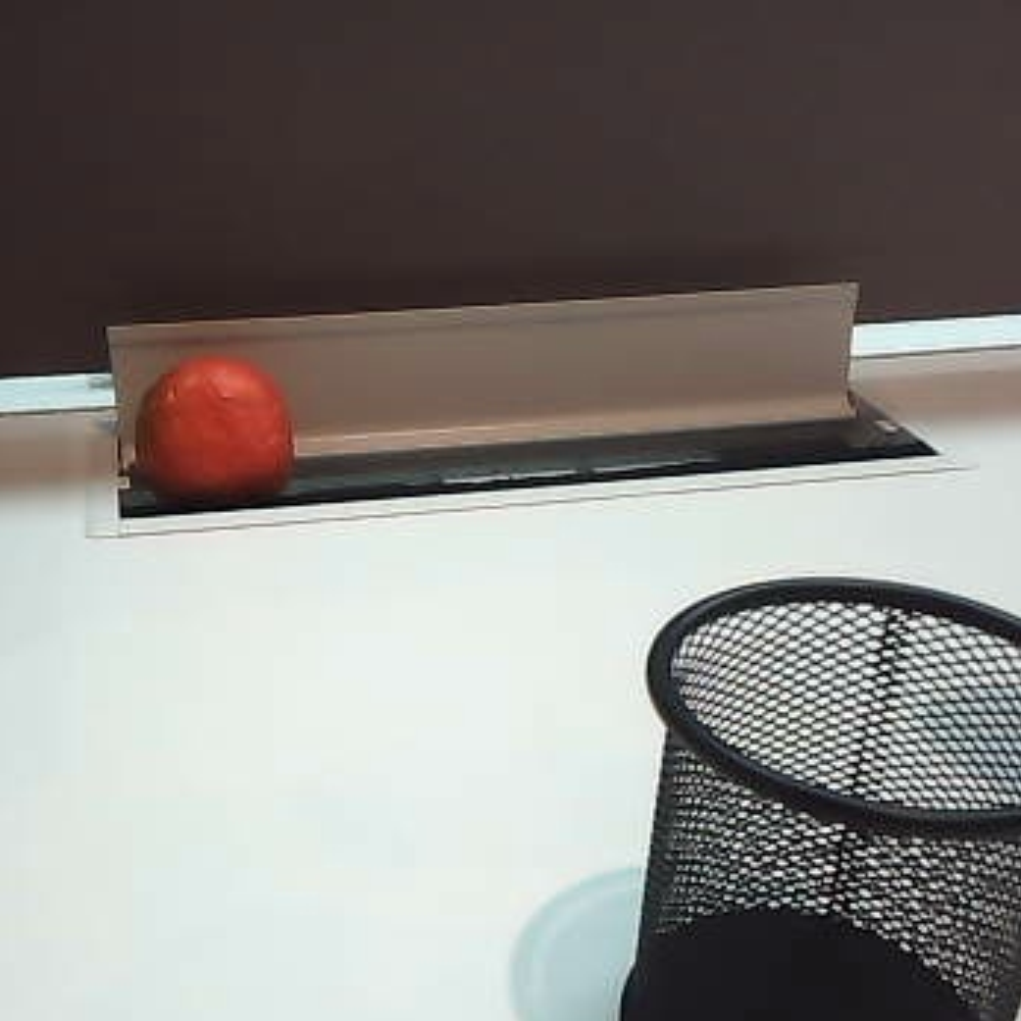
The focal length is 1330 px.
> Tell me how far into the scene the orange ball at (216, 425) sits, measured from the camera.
It's about 0.570 meters away.
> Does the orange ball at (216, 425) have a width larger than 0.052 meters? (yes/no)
Yes.
